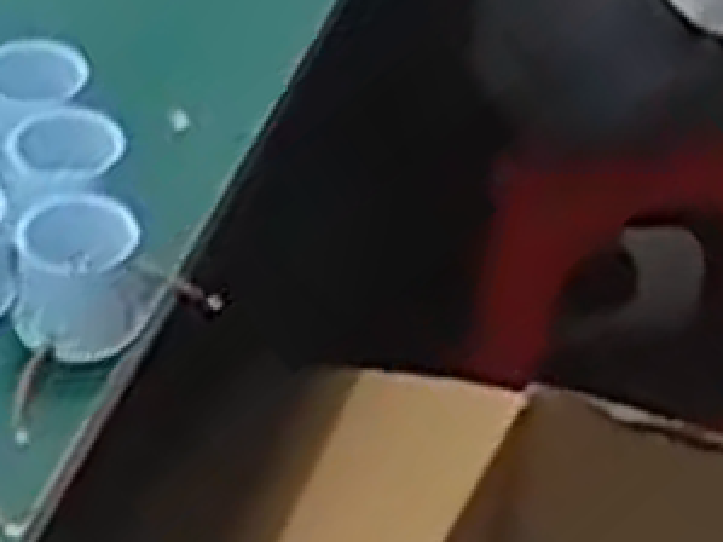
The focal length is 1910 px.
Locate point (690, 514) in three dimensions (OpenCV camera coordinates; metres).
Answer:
(0.218, 0.162, 1.299)

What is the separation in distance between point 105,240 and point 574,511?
597mm

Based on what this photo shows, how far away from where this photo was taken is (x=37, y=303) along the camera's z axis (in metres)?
0.824

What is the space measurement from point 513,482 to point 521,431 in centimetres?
6.2

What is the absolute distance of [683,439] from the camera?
48.94 inches

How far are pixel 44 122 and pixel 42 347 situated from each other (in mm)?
115

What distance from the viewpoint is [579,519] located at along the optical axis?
1338 mm

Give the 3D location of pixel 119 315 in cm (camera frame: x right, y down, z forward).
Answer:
(-10.7, 2.0, 84.3)

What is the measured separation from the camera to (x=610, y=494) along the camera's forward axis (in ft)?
4.295

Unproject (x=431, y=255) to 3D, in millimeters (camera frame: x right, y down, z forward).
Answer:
(63, -14, 1770)

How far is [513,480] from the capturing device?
52.36 inches

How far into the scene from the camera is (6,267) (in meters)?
0.820

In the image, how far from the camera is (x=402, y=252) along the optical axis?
177.6 centimetres

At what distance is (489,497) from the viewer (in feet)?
4.467

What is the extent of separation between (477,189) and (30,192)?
2.895ft

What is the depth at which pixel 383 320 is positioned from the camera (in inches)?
72.30
